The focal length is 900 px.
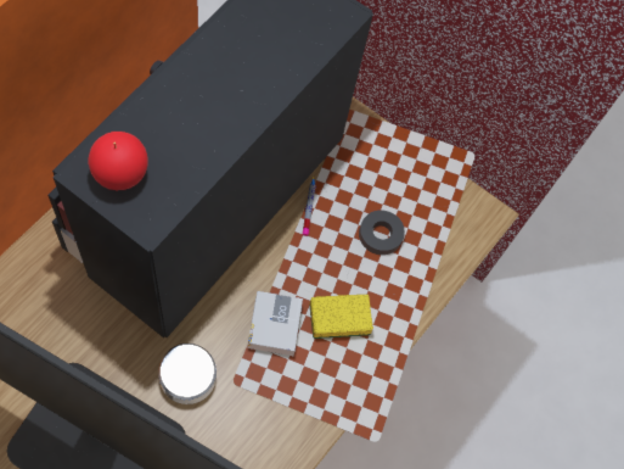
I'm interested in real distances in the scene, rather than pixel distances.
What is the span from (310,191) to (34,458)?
0.59 meters

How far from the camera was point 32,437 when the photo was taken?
1267 mm

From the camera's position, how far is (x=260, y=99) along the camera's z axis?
115.4cm

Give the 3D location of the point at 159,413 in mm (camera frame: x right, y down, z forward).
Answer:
(-222, 261, 1301)

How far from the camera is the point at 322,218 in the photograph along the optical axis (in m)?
1.47

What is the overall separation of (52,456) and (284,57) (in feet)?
2.12

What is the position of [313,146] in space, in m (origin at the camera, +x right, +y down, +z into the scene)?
(0.001, -0.136, 1.395)

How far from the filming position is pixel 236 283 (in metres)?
1.41

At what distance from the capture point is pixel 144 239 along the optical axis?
105.8 cm

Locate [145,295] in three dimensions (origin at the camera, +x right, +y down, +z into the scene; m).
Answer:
(-0.230, 0.084, 1.226)

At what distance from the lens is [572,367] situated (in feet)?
6.95

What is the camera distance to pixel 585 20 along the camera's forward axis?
1379mm

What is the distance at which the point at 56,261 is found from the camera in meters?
1.39

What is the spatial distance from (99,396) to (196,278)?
0.43m

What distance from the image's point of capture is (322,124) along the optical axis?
1.36 m
